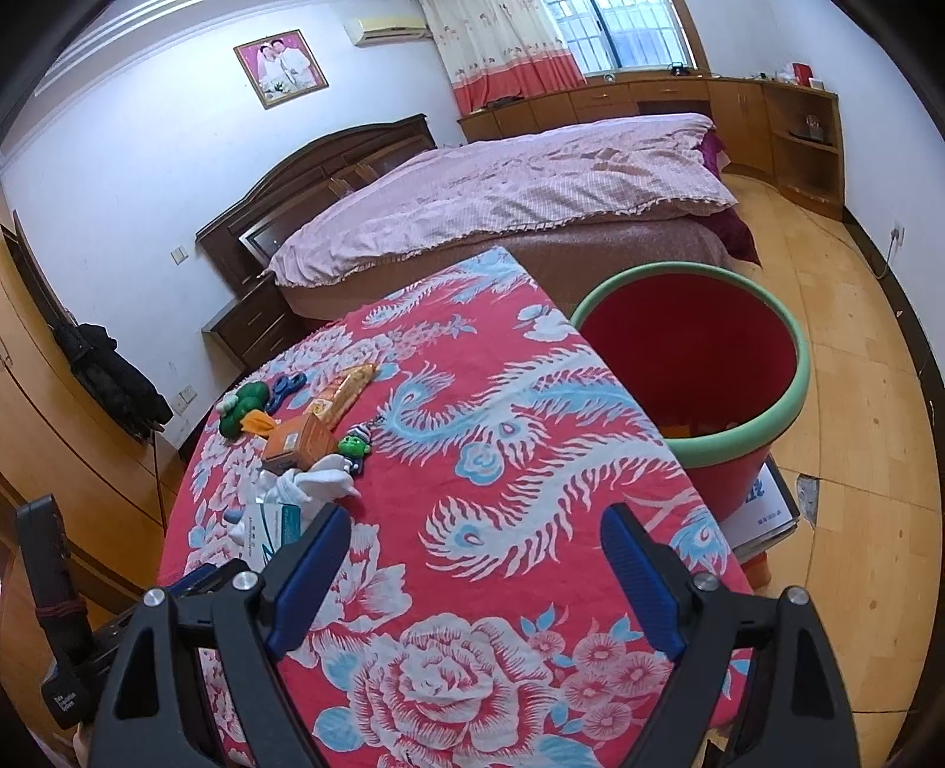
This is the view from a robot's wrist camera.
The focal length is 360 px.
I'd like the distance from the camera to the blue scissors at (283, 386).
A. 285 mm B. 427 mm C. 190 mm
B

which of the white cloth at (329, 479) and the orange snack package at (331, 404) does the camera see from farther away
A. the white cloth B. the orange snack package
B

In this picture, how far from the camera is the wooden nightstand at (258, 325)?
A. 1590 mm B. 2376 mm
A

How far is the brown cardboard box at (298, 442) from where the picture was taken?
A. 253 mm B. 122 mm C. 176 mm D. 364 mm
A

